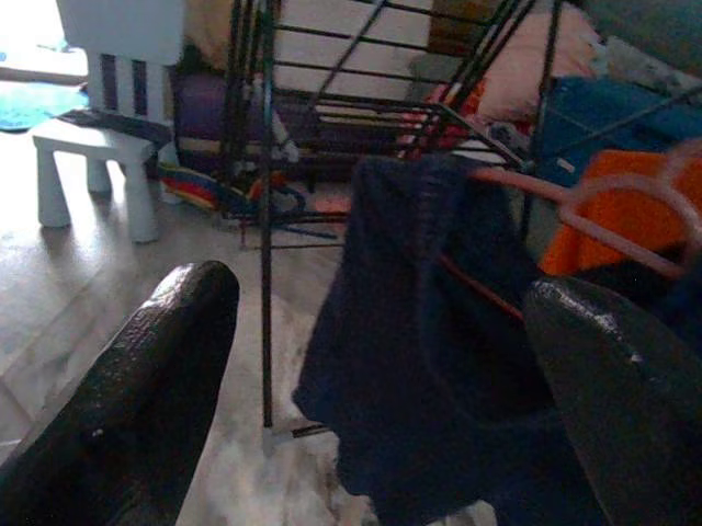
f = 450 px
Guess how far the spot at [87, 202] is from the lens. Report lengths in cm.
About 136.0 centimetres
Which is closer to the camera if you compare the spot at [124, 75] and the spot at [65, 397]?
The spot at [65, 397]
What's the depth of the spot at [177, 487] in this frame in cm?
About 7.3 centimetres
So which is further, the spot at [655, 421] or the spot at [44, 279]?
The spot at [44, 279]
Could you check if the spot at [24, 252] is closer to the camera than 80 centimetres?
No
